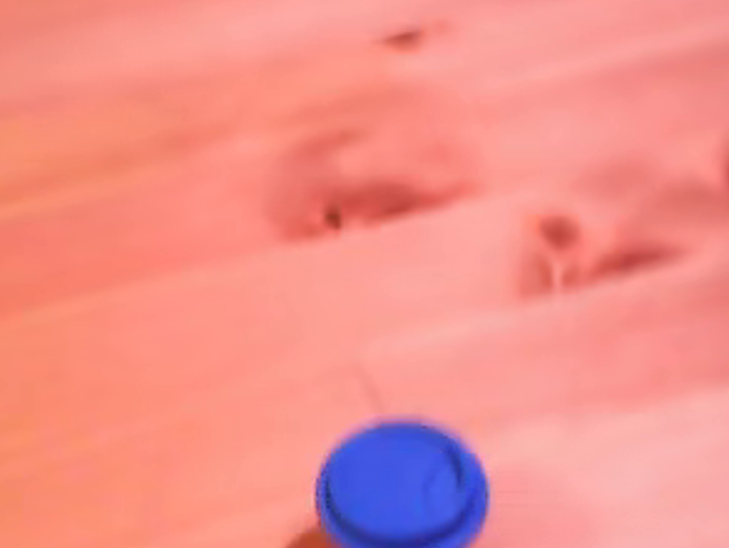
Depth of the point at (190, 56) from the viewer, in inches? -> Approximately 16.3 in
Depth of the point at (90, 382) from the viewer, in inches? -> Approximately 12.3 in
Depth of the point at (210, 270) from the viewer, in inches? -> Approximately 13.4 in
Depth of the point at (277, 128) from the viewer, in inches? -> Approximately 15.2 in
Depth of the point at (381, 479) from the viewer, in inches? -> Approximately 9.3 in
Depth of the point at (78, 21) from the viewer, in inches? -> Approximately 17.0 in
